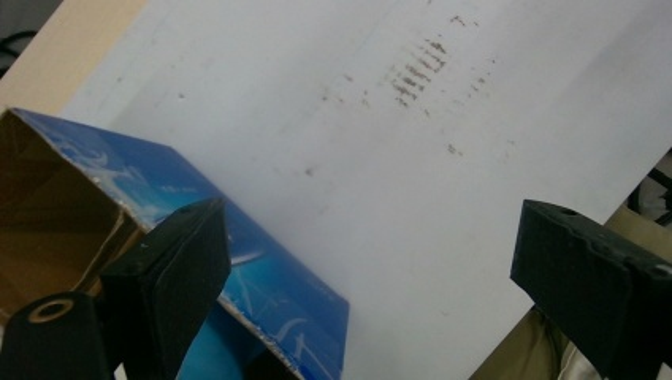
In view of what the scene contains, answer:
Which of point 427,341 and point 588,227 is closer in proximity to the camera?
point 588,227

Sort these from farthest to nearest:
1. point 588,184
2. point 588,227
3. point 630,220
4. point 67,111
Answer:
point 630,220 → point 67,111 → point 588,184 → point 588,227

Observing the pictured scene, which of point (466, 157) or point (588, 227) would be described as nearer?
point (588, 227)

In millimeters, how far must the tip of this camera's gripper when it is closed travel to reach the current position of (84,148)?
190

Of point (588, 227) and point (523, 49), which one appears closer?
point (588, 227)

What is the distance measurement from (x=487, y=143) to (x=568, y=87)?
0.097 m

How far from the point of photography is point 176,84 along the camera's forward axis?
0.357 metres

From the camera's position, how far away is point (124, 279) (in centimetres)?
5.9

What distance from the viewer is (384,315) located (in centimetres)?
34.5

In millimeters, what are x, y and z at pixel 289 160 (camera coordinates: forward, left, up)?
(350, 48, 30)

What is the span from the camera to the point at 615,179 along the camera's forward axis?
33.7cm

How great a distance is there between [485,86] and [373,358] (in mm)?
296

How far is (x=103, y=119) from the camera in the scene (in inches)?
14.18

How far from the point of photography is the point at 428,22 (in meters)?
0.345

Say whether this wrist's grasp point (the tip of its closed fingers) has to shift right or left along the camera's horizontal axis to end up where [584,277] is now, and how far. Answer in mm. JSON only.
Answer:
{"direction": "right", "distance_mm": 42}

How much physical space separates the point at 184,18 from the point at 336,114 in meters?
0.190

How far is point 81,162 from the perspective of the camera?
188 millimetres

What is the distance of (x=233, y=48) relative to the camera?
35.4cm

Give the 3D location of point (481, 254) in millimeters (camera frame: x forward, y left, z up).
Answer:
(342, -144, -64)

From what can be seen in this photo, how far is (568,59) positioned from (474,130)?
0.381 ft

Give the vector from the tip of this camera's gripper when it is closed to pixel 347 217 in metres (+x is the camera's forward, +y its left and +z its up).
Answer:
(0.234, -0.002, -0.020)

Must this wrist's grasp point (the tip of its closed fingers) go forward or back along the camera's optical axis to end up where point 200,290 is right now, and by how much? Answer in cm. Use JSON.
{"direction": "back", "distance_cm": 3.3}

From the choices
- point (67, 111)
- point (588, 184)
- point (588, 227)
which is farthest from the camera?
point (67, 111)

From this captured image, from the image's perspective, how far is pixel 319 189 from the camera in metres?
0.349

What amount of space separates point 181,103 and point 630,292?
38.0 cm

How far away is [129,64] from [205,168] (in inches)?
5.45

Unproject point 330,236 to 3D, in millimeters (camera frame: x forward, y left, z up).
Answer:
(348, 6, -47)
